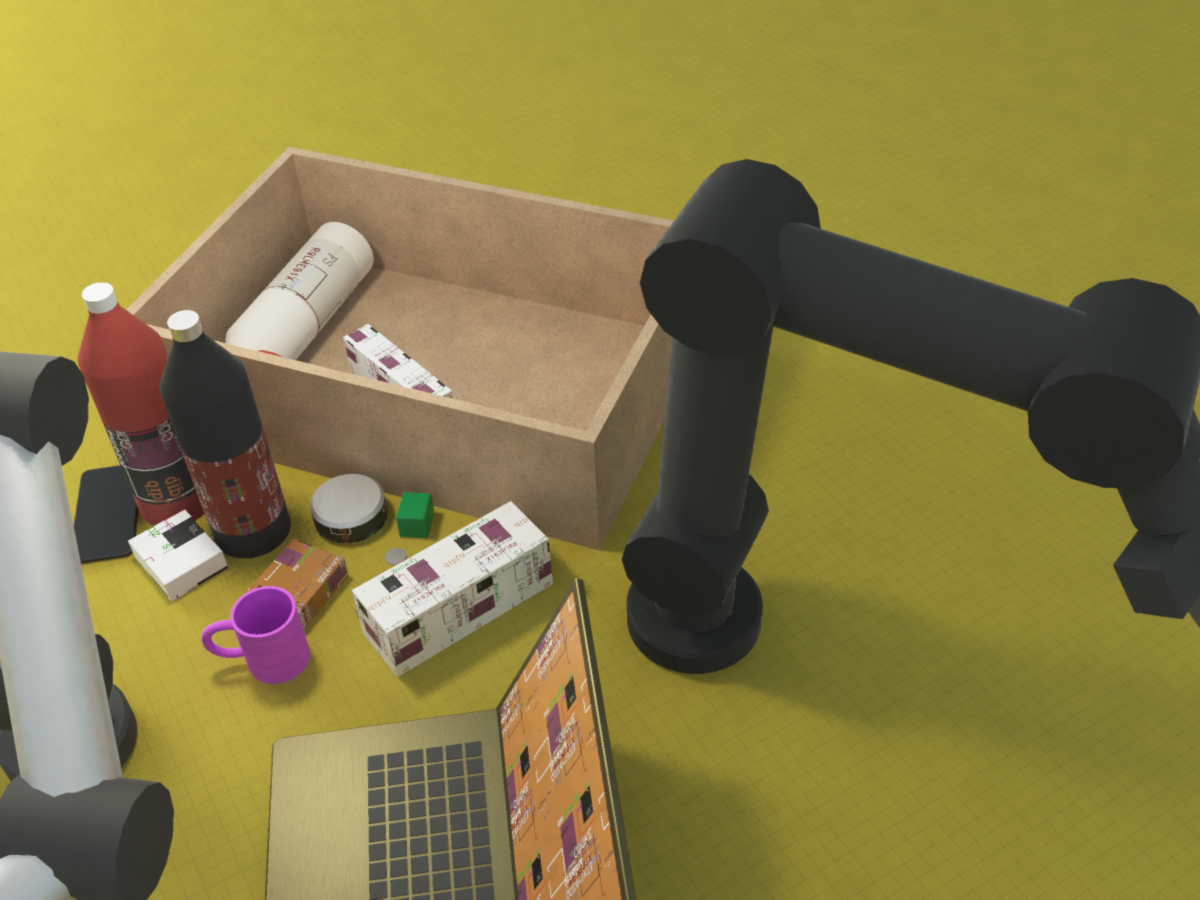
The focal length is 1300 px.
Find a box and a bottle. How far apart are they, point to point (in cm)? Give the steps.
Box: at (178, 554), depth: about 144.4 cm
Bottle: at (223, 441), depth: about 135.0 cm
Offset in the image plane: about 14.6 cm
Depth offset = 144.4 - 135.0 = 9.4 cm
Straight-line distance = sqrt(offset in the image plane^2 + depth offset^2) = sqrt(14.6^2 + 9.4^2) = 17.4 cm
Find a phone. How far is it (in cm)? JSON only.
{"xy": [104, 515], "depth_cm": 152.0}
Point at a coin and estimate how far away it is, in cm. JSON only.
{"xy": [395, 556], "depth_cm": 146.8}
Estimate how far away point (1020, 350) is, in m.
0.958
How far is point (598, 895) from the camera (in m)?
1.010
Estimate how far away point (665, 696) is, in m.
1.326
